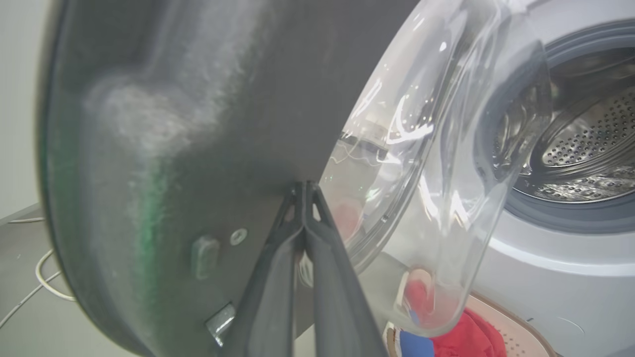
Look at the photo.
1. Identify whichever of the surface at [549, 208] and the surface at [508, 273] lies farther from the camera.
the surface at [508, 273]
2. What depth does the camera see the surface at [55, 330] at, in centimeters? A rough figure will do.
47 centimetres
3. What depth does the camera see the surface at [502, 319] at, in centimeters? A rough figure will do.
48 centimetres
